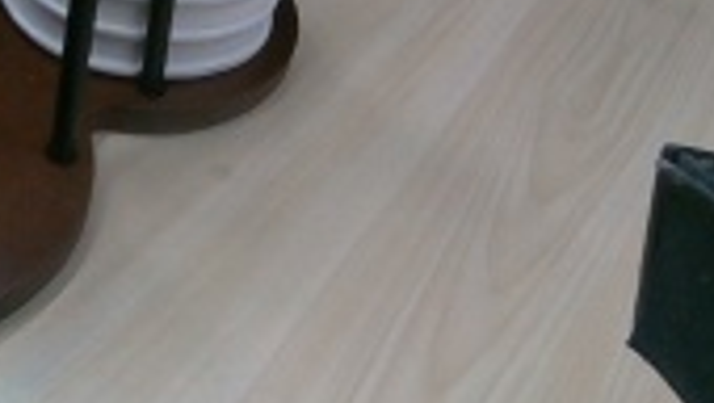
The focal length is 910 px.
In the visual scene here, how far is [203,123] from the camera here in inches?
10.42

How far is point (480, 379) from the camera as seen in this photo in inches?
9.49

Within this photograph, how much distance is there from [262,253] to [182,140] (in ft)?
0.144

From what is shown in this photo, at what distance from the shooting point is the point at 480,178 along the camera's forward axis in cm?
29.4

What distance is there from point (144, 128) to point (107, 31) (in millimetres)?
31

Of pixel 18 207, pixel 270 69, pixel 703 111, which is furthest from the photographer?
pixel 703 111

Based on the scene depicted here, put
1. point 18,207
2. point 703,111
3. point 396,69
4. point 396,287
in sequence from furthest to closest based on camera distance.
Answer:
point 703,111, point 396,69, point 396,287, point 18,207

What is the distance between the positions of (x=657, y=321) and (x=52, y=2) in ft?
0.652

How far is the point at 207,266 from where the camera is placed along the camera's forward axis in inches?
9.26

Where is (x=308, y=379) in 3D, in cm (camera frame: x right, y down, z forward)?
(-1.2, 4.3, 22.4)

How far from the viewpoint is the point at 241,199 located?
0.254 m

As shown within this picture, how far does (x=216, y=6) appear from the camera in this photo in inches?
9.74

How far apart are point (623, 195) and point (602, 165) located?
1.3 centimetres

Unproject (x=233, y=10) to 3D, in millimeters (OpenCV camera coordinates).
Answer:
(-35, -54, 253)

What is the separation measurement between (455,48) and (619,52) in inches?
2.92

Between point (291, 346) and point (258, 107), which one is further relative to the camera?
point (258, 107)

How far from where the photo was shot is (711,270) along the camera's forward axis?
7.8cm

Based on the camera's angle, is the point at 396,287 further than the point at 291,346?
Yes

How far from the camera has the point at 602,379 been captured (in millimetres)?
255

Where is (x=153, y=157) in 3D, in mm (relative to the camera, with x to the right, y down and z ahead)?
(-58, -12, 253)

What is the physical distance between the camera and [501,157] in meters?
0.304

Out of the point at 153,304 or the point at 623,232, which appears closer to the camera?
the point at 153,304

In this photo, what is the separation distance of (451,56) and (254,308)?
14.2 cm
